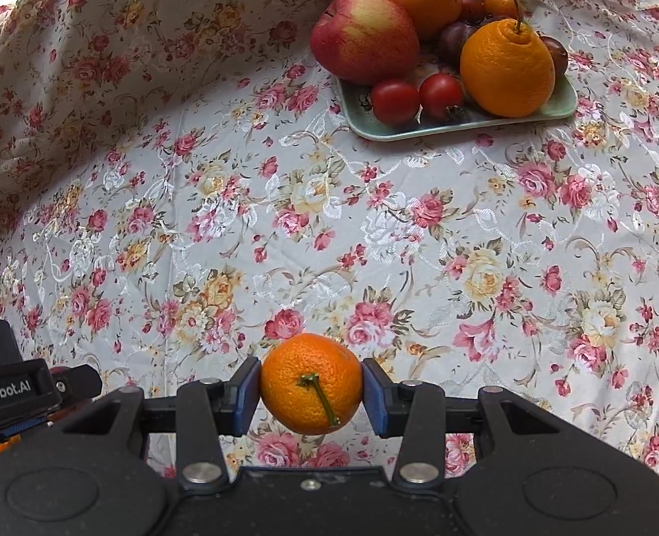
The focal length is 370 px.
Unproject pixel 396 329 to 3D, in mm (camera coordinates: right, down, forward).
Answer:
(39, 36, 212)

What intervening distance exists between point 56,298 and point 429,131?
0.345m

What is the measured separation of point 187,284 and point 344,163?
14.0 cm

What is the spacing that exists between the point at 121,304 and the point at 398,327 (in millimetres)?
208

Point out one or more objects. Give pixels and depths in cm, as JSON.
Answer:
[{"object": "small mandarin", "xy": [311, 381], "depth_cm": 11.4}, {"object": "pale green tray", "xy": [476, 121], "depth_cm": 23.6}, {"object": "apple", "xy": [365, 35], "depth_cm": 20.3}]

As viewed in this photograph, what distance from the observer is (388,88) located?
226 mm

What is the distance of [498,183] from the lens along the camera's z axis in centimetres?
22.3

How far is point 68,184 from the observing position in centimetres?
31.6

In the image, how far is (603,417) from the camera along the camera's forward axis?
16.7cm

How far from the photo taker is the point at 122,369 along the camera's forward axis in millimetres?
241

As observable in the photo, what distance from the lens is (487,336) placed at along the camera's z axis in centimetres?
19.9

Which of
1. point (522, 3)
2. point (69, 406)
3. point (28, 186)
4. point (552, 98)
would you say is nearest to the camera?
point (69, 406)

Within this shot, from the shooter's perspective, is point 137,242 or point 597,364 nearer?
point 597,364

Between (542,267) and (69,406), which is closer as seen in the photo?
(69,406)

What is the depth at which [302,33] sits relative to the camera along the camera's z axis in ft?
0.945

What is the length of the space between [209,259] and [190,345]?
6.2 cm

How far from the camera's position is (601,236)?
0.647 feet

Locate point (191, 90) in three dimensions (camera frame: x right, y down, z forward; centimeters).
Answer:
(-12.9, -16.9, 30.5)
